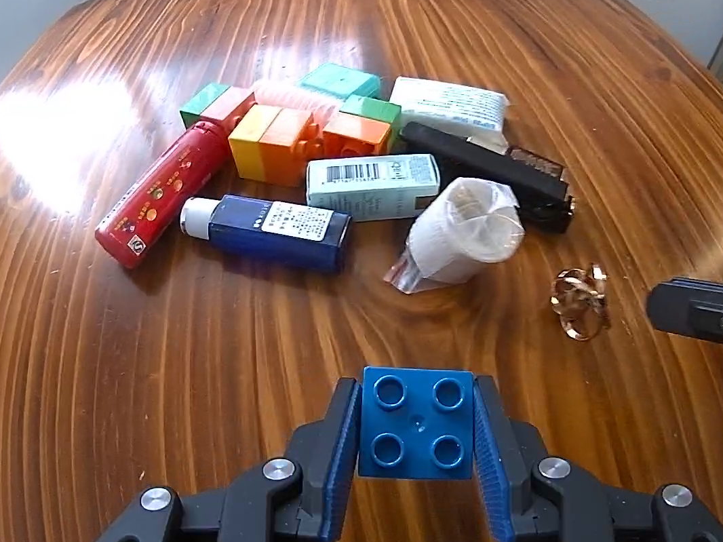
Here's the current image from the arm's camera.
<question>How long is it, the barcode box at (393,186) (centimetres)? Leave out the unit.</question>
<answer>6.3</answer>
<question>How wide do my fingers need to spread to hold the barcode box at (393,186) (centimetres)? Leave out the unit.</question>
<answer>3.2</answer>
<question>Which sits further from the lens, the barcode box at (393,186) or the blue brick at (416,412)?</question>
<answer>barcode box</answer>
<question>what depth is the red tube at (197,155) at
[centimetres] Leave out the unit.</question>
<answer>19.7</answer>
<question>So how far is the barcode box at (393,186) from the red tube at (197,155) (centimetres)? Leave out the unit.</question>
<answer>10.9</answer>
